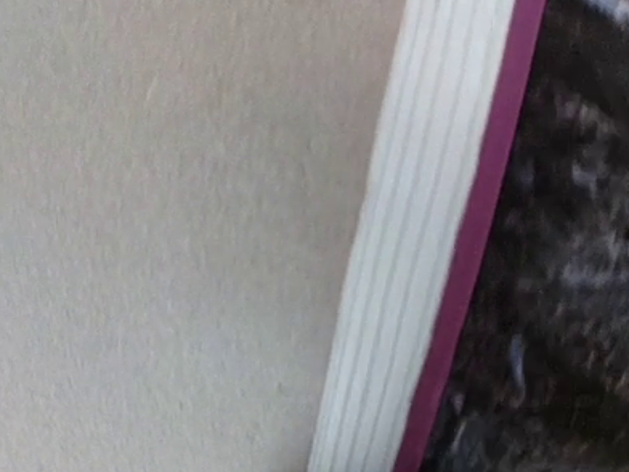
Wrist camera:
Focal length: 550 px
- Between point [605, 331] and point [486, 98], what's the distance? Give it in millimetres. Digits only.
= 40
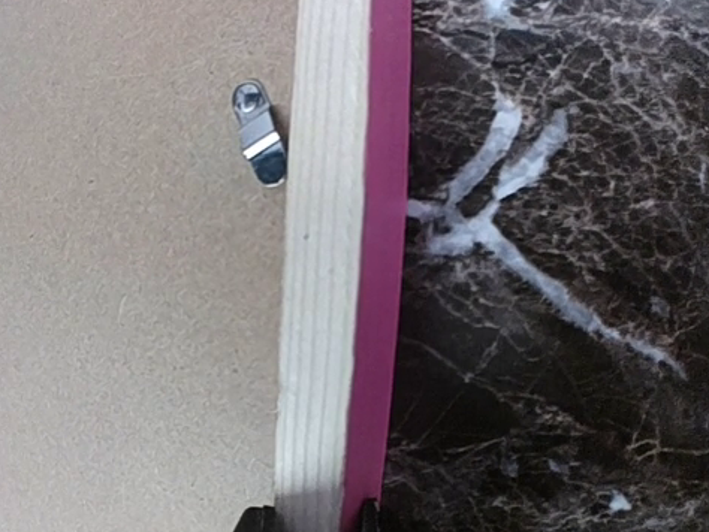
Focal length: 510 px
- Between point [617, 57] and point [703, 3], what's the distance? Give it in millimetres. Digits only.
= 21
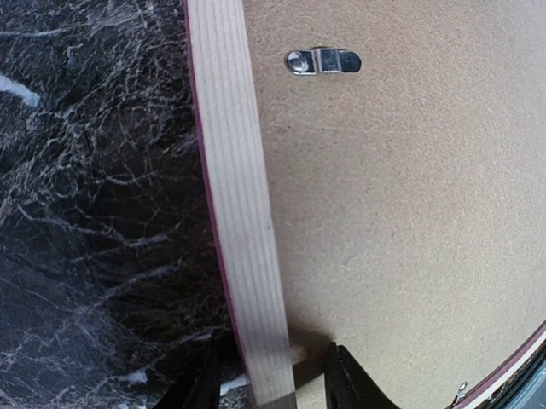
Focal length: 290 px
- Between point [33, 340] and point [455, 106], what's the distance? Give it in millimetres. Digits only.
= 187
